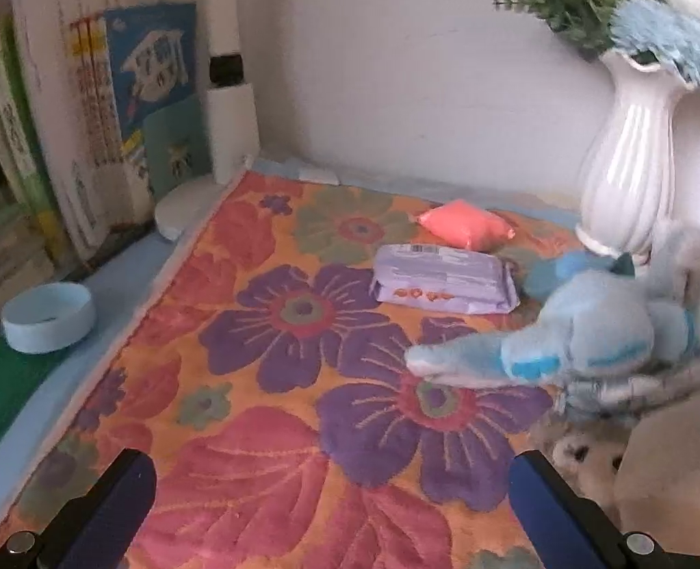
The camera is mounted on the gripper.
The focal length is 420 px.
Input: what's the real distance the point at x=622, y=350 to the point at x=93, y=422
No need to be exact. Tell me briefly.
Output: Around 224 mm, point to point.
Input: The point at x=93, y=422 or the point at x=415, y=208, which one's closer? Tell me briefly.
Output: The nearer one is the point at x=93, y=422.
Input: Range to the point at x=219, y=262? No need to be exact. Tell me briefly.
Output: 284 mm from the camera.
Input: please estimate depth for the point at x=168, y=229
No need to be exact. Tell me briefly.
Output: Maybe 338 mm.
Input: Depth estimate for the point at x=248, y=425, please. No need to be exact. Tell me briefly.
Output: Maybe 180 mm.
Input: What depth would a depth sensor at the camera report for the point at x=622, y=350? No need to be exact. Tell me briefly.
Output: It's 105 mm away.
